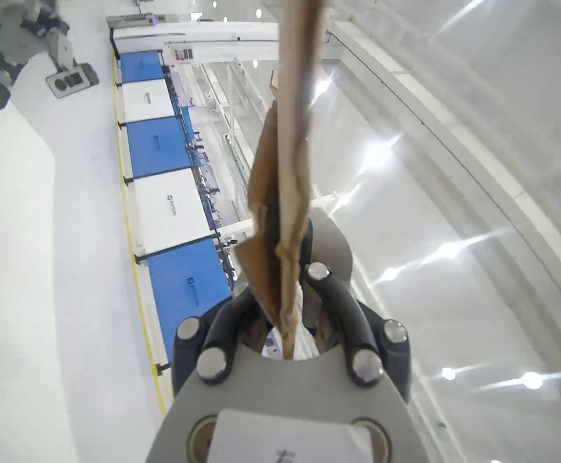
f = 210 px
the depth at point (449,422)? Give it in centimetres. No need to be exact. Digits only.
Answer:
359
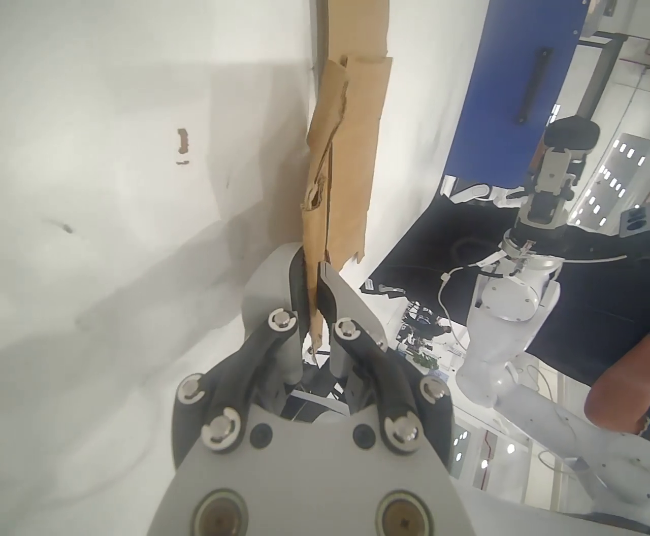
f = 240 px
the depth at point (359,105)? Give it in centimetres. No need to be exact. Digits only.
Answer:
14
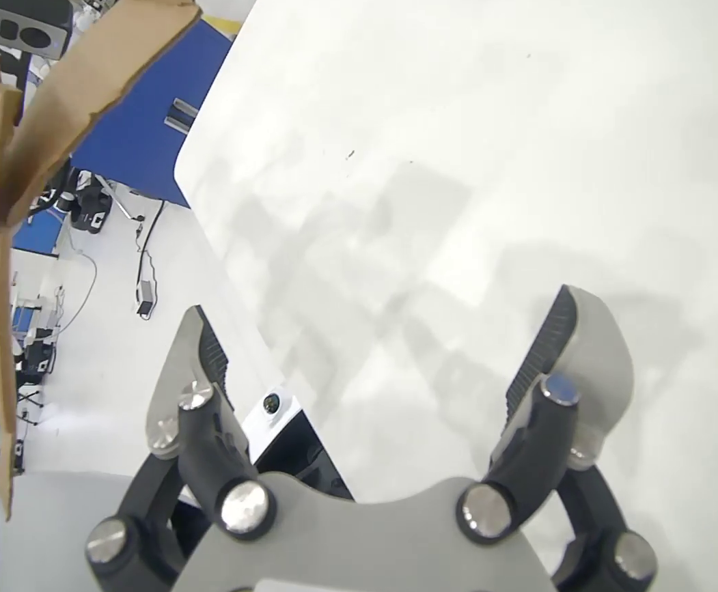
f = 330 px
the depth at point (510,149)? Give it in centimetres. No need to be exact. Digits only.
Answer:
22
